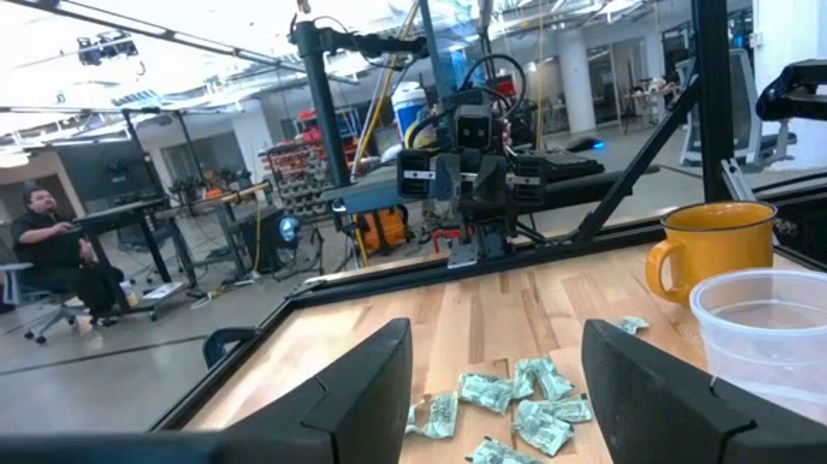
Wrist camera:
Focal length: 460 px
Operator: Do you know how far the fingertips are from the amber mug near x=713, y=249 in centimeters?
Robot: 34.0
